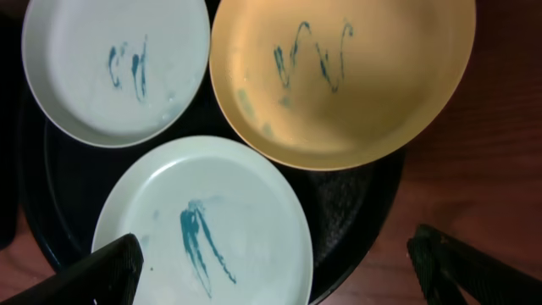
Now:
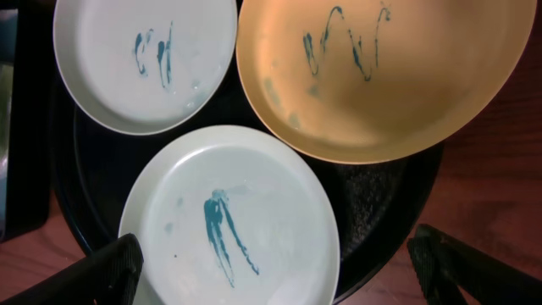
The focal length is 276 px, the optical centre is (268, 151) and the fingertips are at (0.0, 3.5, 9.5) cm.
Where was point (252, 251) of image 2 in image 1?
[229, 260]
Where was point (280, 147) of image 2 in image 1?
[254, 157]
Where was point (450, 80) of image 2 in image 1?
[409, 88]
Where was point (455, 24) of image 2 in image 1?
[412, 38]
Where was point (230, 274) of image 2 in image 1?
[207, 284]
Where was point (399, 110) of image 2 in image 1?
[365, 118]
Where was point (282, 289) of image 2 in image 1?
[259, 297]
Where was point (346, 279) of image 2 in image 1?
[320, 283]
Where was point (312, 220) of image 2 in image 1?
[287, 228]
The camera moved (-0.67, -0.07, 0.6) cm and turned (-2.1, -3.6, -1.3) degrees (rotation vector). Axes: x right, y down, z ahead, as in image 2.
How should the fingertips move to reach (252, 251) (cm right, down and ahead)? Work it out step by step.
In image 1: (229, 260)
Lens distortion: small
Without the rotation = (229, 260) rotated by (2.1, 3.6, 1.3) degrees = (245, 247)
Shift in x = 245 - 252 = -7 px, too small to triangulate
Depth by eye ≈ 21.9 cm
Right of the camera = (x - centre x) · depth / focal length = (252 - 268) · 21.9 / 276 = -1.3 cm
Down from the camera = (y - centre y) · depth / focal length = (251 - 151) · 21.9 / 276 = 7.9 cm
From the fingertips = (right, down, depth) - fingertips = (-1.3, 7.9, 21.9) - (0.0, 3.5, 9.5) = (-1.3, 4.4, 12.4) cm
Between the fingers? no
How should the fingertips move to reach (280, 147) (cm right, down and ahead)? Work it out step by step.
In image 1: (254, 157)
Lens distortion: small
Without the rotation = (254, 157) rotated by (2.1, 3.6, 1.3) degrees = (271, 147)
Shift in x = 271 - 280 = -9 px, too small to triangulate
Depth by eye ≈ 21.2 cm
Right of the camera = (x - centre x) · depth / focal length = (280 - 268) · 21.2 / 276 = 0.9 cm
Down from the camera = (y - centre y) · depth / focal length = (147 - 151) · 21.2 / 276 = -0.3 cm
From the fingertips = (right, down, depth) - fingertips = (0.9, -0.3, 21.2) - (0.0, 3.5, 9.5) = (0.9, -3.8, 11.7) cm
Between the fingers? no
